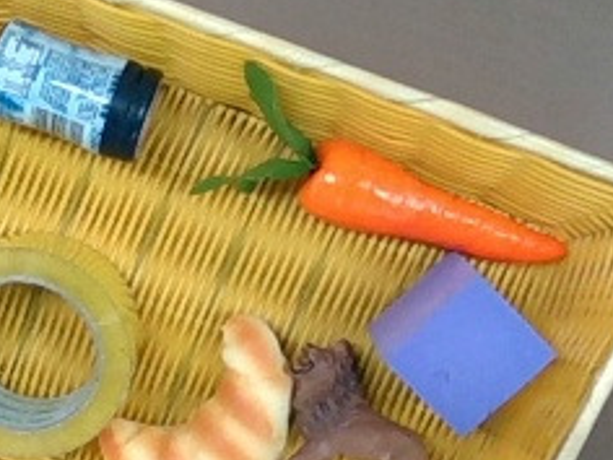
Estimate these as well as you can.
Input: If you average the pixel positions of the croissant and the purple block @ x=461, y=344, is the result to the left or right of the purple block @ x=461, y=344? Format: JSON
Output: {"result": "left"}
Input: If the orange toy carrot were moved halfway toward the tape, would it then be right of the tape in the camera's view? Format: JSON
Output: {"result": "yes"}
Input: With image x growing to the right, if the target is the tape and the gripper is at the orange toy carrot, is the error (target x minus gripper x) positive or negative? Format: JSON
Output: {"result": "negative"}
Input: With the gripper at the image centre, which of its sides is more likely to bump the purple block @ x=461, y=344, right or left? Format: JSON
Output: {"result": "right"}
Input: After mirroring the image left-to-right, which would appear higher, the tape or the orange toy carrot? Format: JSON
Output: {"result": "the orange toy carrot"}
